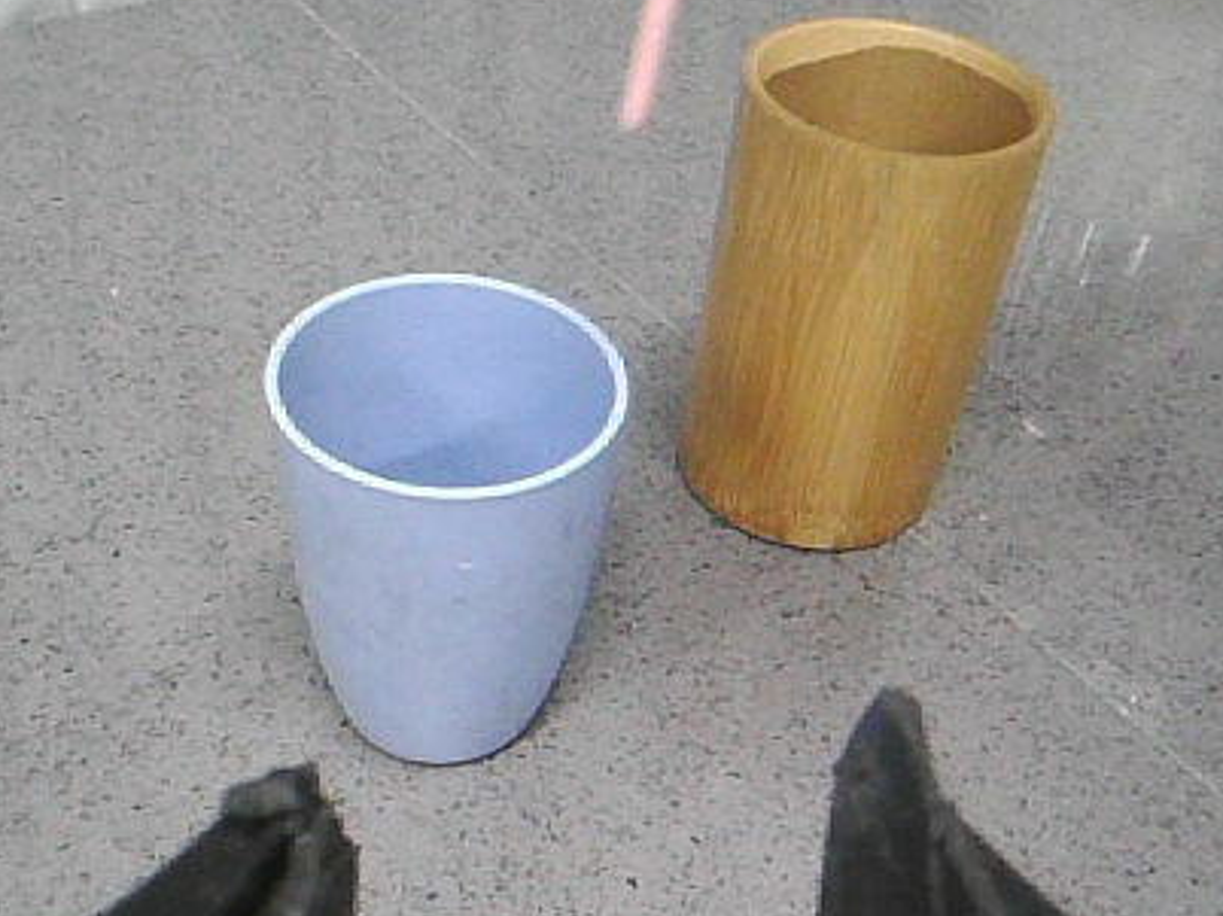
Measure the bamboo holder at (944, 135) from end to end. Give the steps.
Actual span ~ 14.9 cm
Edges: (823, 547), (910, 24)
Span in pixels = sqrt((910 - 823)**2 + (547 - 24)**2) = 530 px
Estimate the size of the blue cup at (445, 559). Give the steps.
Actual span ~ 11.8 cm
Edges: (445, 275), (445, 762)
Span in pixels = 762 - 275 = 487 px
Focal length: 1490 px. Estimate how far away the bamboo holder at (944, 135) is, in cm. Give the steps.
Distance = focal length * actual span / span in pixels = 1490 * 14.9 / 530 = 41.9 cm
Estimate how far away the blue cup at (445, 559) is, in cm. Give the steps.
Distance = focal length * actual span / span in pixels = 1490 * 11.8 / 487 = 36.1 cm
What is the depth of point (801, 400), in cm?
41.2
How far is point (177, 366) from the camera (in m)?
0.485
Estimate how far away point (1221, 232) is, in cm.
60.9
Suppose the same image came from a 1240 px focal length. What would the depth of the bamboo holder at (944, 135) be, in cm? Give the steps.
Distance = focal length * actual span / span in pixels = 1240 * 14.9 / 530 = 34.9 cm
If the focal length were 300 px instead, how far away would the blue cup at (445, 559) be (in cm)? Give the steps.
Distance = focal length * actual span / span in pixels = 300 * 11.8 / 487 = 7.3 cm
